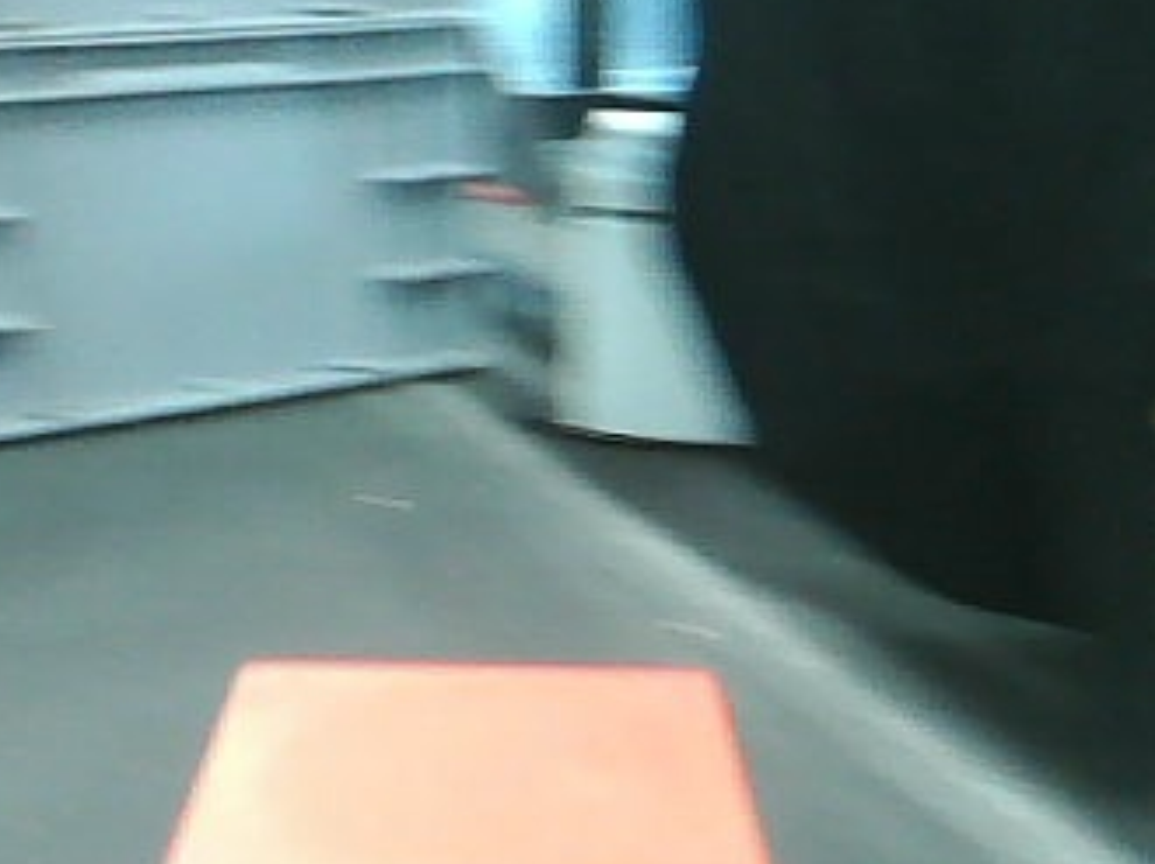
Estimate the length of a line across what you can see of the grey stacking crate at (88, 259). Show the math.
True span ≈ 22.7 cm
Opposite edges: (81, 426), (99, 35)
Span in the image = √((99 - 81)² + (426 - 35)²) = 391 px
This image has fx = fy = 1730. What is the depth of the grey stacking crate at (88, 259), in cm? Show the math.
Distance = focal length · true span / span in the image = 1730 · 22.7 / 391 = 100.4 cm
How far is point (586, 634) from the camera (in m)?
0.81
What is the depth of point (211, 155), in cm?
102.3
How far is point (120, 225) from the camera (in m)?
1.01
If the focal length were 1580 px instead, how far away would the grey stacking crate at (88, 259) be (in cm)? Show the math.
Distance = focal length · true span / span in the image = 1580 · 22.7 / 391 = 91.7 cm
